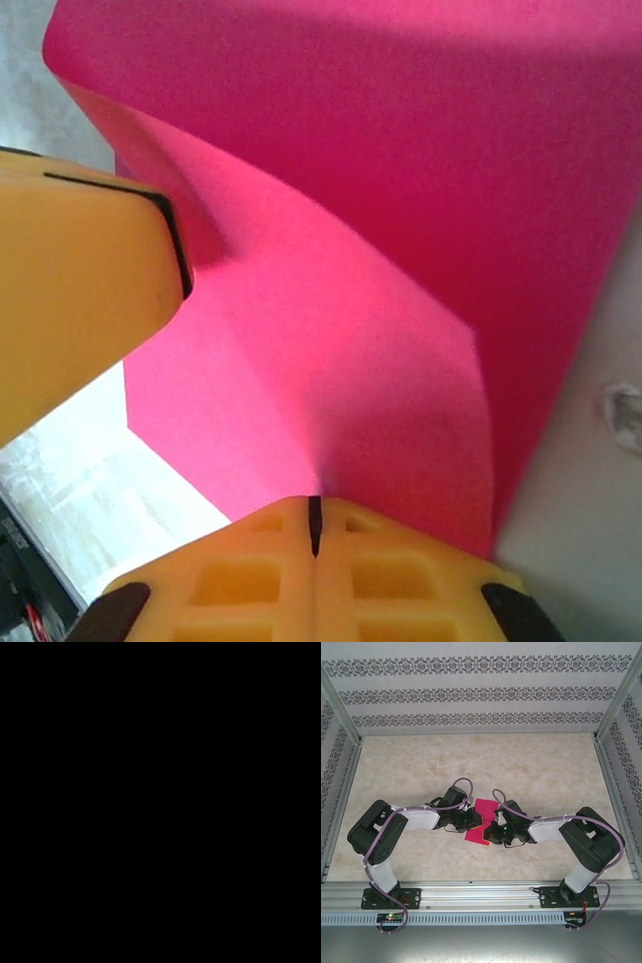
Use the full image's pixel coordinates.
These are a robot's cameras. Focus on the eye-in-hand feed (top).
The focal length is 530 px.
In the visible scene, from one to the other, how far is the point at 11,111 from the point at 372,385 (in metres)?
0.140

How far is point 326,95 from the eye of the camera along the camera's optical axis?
0.206 feet

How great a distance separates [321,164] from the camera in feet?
0.219

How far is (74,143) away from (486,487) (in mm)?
118

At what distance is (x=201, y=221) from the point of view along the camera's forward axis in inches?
3.49

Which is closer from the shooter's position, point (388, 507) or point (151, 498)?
point (388, 507)

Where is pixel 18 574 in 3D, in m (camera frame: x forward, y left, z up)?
(0.350, 0.206, -0.172)

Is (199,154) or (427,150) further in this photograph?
(199,154)

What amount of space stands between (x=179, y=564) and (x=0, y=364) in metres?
0.035

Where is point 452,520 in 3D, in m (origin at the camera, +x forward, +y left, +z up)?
(0.071, -0.018, -0.027)

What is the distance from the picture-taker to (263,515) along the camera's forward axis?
8.2 centimetres

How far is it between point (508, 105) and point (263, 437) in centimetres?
6.9

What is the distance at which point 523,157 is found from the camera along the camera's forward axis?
50mm

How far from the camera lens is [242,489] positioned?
0.360ft

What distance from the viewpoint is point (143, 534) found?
0.569 ft

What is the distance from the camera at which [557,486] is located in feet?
0.198

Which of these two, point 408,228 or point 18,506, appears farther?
point 18,506
